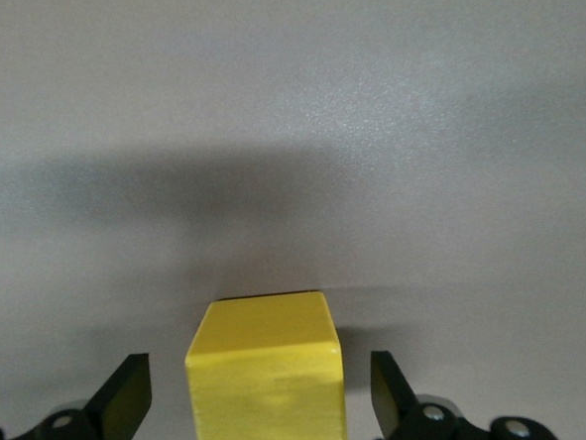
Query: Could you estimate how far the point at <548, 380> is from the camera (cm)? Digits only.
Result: 17.5
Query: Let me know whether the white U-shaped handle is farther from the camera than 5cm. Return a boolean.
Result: no white U-shaped handle visible
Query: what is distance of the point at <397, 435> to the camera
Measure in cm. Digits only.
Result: 9.3
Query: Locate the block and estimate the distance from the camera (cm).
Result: <267, 383>, 12.3cm
